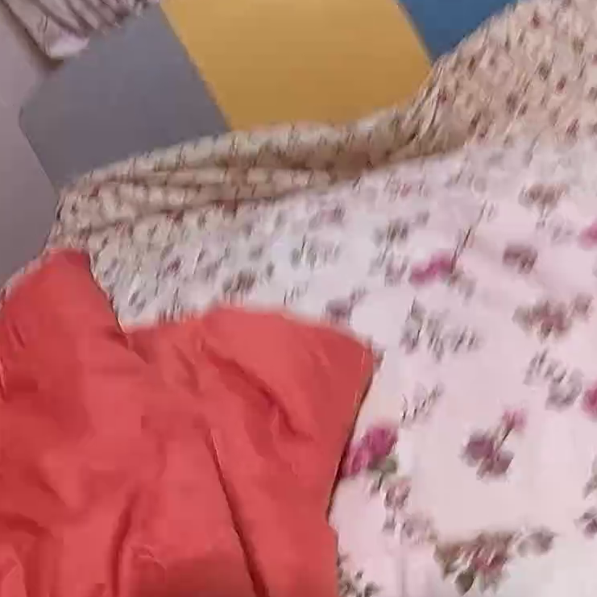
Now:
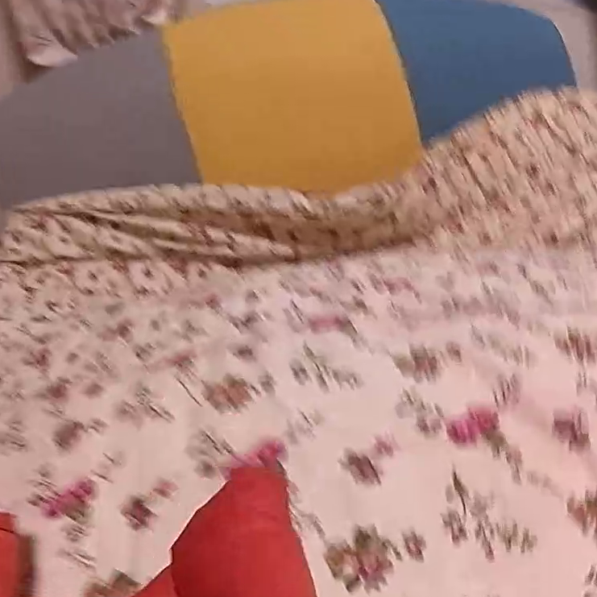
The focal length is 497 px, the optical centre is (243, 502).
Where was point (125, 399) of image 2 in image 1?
[163, 306]
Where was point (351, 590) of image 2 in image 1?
hidden
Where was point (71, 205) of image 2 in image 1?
[118, 173]
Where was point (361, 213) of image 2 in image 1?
[382, 135]
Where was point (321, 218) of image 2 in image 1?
[345, 146]
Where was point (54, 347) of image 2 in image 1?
[118, 293]
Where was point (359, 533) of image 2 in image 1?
hidden
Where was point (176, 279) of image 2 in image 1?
[225, 219]
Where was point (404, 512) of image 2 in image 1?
[369, 337]
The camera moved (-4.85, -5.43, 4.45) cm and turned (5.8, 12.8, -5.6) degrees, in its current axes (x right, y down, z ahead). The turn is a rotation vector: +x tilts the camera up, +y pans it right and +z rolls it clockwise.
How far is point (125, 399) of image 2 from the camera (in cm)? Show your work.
In image 1: (163, 306)
Lens distortion: too large to triangulate
Depth ≈ 28.0 cm
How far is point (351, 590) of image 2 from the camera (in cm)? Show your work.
In image 1: hidden, so can't triangulate
Depth ≈ 17.3 cm
